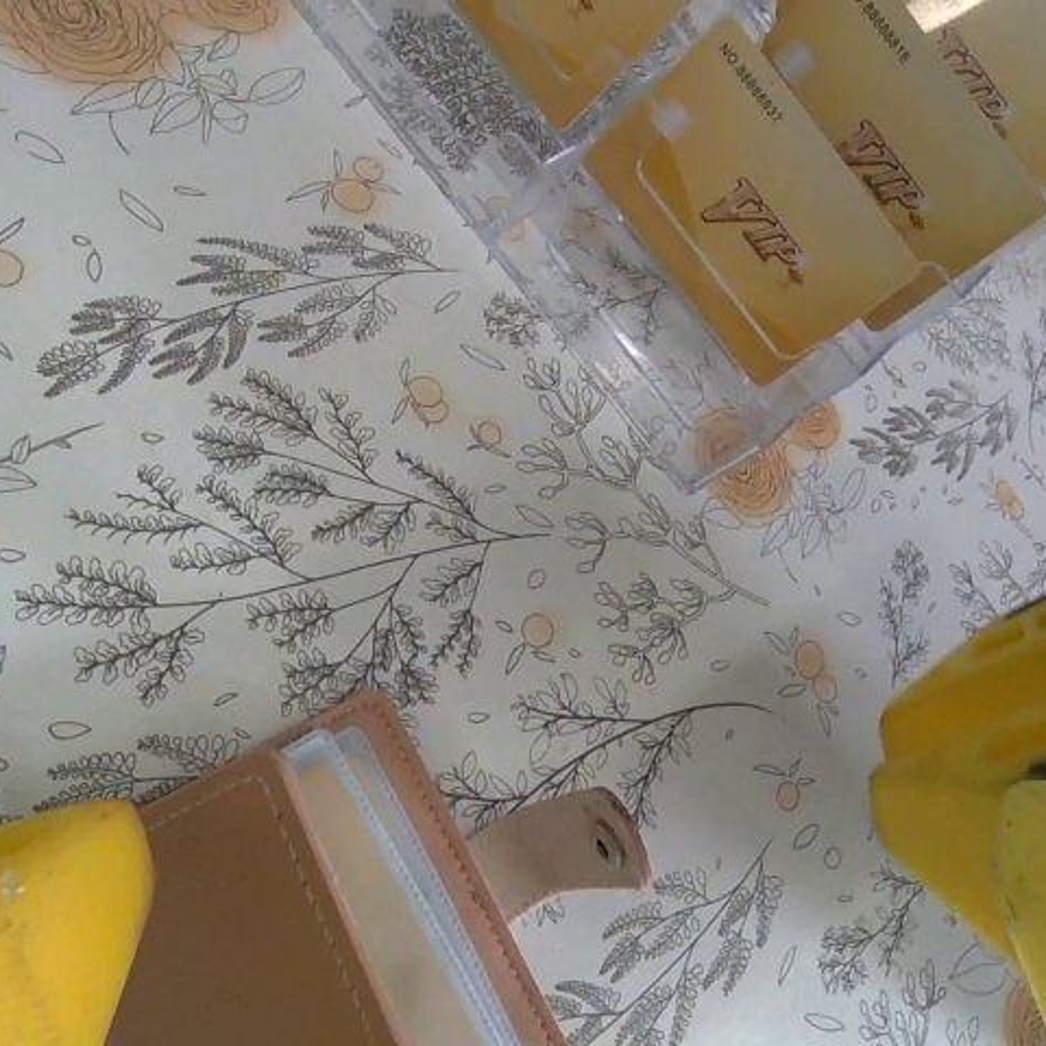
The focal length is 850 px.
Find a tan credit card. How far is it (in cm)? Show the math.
Location: (746, 201)
Edges: (657, 88), (842, 328)
Span in the image = √((842 - 657)² + (328 - 88)²) = 303 px
Real span ≈ 8.4 cm
Depth = focal length × real span / span in the image = 850 × 8.4 / 303 = 23.6 cm
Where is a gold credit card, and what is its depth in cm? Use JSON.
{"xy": [857, 59], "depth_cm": 22.4}
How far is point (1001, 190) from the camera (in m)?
0.222
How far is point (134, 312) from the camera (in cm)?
19.5
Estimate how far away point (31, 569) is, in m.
0.170
